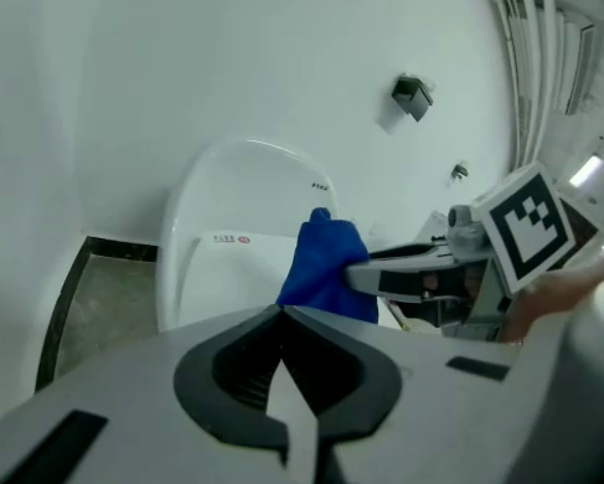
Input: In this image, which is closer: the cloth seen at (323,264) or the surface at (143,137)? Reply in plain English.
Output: Looking at the cloth seen at (323,264) and the surface at (143,137), the camera sits closer to the cloth seen at (323,264).
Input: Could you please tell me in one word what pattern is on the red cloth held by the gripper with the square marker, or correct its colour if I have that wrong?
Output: Blue
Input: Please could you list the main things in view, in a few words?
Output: Toilet, cloth, two grippers, square marker, wall fixtures, pipes, part of a hand
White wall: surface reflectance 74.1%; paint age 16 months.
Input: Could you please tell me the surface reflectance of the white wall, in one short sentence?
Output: The white wall's surface reflectance is 74.1%.
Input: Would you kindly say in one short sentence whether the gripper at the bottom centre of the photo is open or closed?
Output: The gripper at the bottom centre appears to be open.
